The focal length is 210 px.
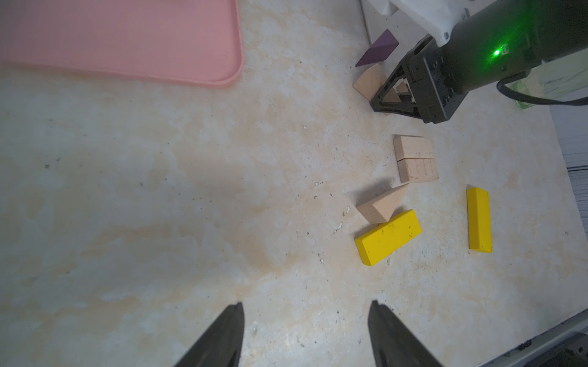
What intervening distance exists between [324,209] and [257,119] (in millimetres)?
117

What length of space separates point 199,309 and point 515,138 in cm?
61.5

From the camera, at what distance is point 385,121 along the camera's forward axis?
0.944 ft

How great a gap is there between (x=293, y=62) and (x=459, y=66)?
0.17 m

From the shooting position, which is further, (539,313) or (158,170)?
(539,313)

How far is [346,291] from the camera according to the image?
22.1cm

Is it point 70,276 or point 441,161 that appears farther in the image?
point 441,161

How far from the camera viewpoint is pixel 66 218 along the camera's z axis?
0.15 metres

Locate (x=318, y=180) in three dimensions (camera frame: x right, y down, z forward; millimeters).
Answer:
(24, -9, 233)

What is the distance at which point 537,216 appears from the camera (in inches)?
15.61

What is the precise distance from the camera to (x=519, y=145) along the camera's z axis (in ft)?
1.38

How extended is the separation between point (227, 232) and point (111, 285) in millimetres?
88

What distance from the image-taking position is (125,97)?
178mm

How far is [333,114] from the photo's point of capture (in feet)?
0.84

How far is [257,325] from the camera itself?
0.603 ft

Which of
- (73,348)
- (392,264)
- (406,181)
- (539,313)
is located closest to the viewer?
(73,348)

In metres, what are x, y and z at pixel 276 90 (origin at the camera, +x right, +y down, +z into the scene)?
(-0.024, -0.106, 0.234)

